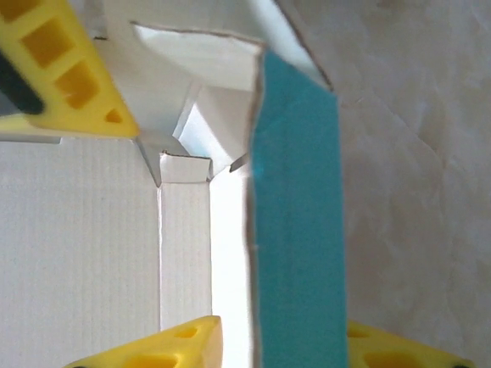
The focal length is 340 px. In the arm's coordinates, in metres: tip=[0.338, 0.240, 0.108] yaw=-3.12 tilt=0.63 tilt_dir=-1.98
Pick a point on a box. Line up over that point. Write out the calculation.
Box: pixel (298, 212)
Going straight down, the gripper lands at: (271, 333)
Offset right in the image ≈ -0.006 m (measured parallel to the ground, though from here the point appears right of the landing spot)
Offset up in the image ≈ 0.030 m
Image right, in the arm's axes = (cos(yaw), sin(yaw)) = (cos(-3.12), sin(-3.12)) = (-1.000, -0.022)
Image up, in the arm's axes = (-sin(yaw), cos(yaw)) = (0.022, -1.000)
Move = offset right × image right + offset up × image up = -0.006 × (-1.000, -0.022) + 0.030 × (0.022, -1.000) = (0.007, -0.030) m
Goal = tip + move = (0.338, 0.240) + (0.007, -0.030) = (0.345, 0.210) m
Length of the move = √(0.007² + (-0.030)²) = 0.031 m
Lined up to begin with (within 0.02 m)? 0.031 ≥ 0.02, so no
